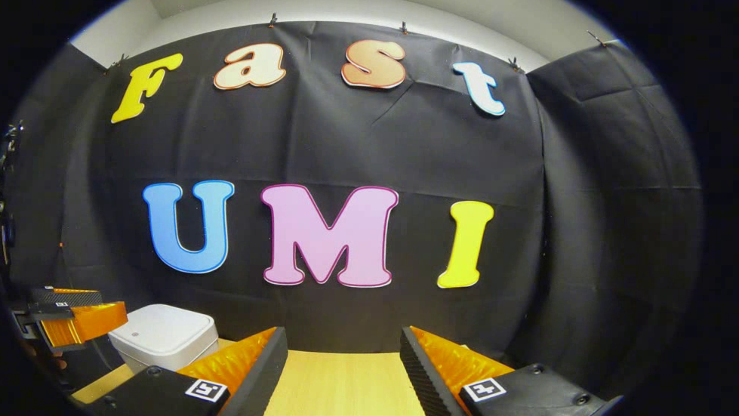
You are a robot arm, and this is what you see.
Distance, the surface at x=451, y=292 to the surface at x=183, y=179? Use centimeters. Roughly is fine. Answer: roughly 95 centimeters
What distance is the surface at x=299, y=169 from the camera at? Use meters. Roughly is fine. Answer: roughly 0.63 meters
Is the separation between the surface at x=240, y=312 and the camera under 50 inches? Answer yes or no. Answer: yes
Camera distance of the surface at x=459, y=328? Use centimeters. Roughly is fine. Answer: roughly 76 centimeters
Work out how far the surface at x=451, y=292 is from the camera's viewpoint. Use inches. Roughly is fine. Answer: roughly 29 inches
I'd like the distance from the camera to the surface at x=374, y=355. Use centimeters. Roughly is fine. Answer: roughly 73 centimeters
